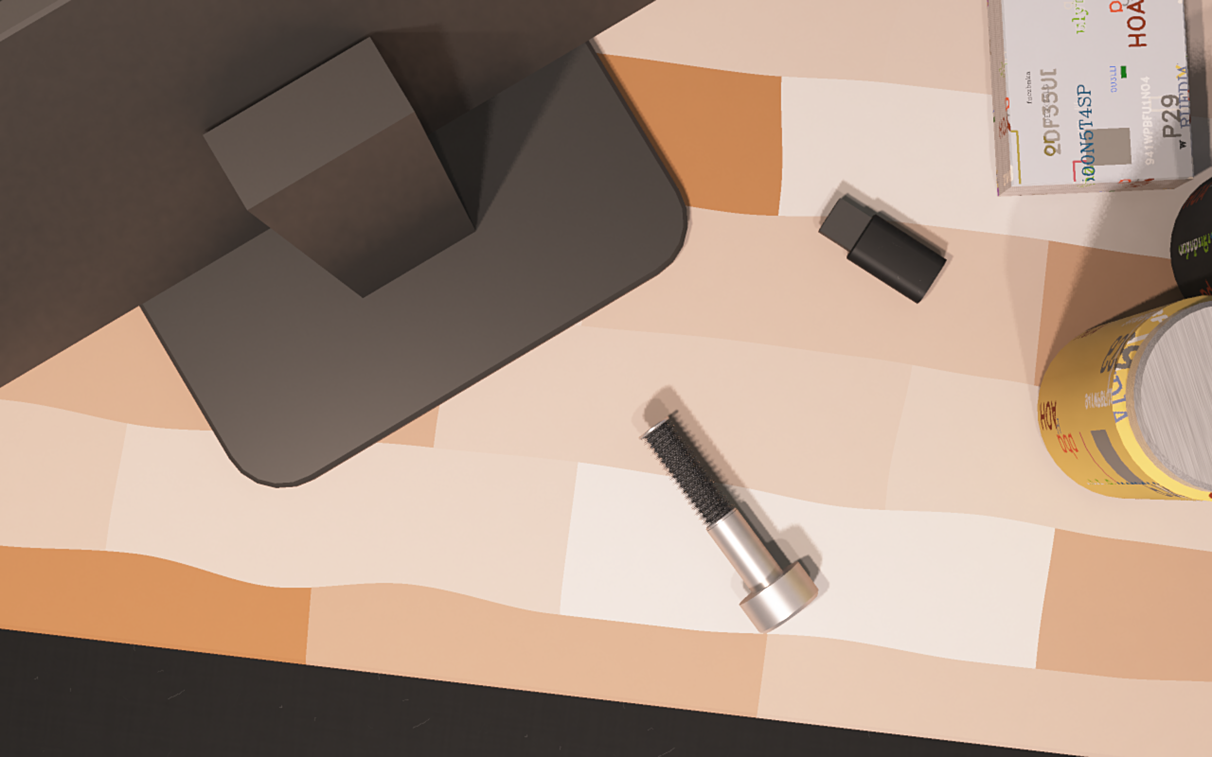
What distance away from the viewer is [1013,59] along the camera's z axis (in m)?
0.81

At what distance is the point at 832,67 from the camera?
0.85m

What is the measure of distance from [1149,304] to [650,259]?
0.699ft

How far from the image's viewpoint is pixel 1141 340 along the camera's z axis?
0.71 m

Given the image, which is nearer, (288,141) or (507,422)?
(288,141)

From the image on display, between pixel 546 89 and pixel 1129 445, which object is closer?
pixel 1129 445

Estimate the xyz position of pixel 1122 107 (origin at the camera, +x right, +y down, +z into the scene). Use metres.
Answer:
(0.212, -0.112, 0.814)

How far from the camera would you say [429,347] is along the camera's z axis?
0.83 meters

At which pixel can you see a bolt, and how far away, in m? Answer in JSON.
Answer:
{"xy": [735, 538], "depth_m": 0.813}

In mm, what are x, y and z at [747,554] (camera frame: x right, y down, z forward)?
(58, 72, 812)

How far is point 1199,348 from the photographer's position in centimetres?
69.1

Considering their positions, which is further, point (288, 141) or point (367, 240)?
point (367, 240)

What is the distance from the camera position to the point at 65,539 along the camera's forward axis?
2.740ft

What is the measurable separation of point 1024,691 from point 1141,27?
0.919 feet

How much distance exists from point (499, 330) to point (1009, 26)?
0.25 meters

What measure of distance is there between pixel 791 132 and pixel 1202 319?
0.22m

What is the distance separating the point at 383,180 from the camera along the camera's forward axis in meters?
0.63

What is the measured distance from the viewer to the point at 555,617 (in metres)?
0.83
